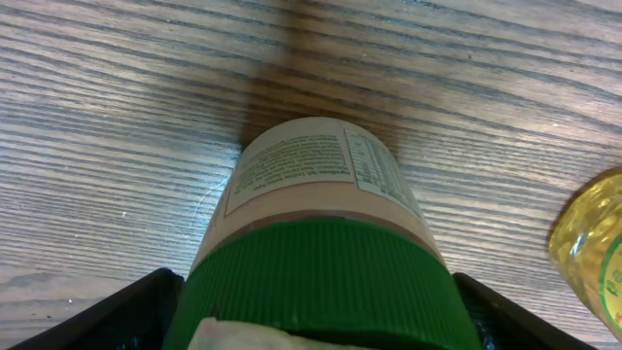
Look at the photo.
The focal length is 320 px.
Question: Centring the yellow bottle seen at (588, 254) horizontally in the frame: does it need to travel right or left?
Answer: left

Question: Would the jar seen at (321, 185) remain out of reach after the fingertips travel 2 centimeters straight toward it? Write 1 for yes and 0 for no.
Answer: 1

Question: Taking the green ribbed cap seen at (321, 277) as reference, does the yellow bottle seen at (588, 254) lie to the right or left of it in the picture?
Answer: right

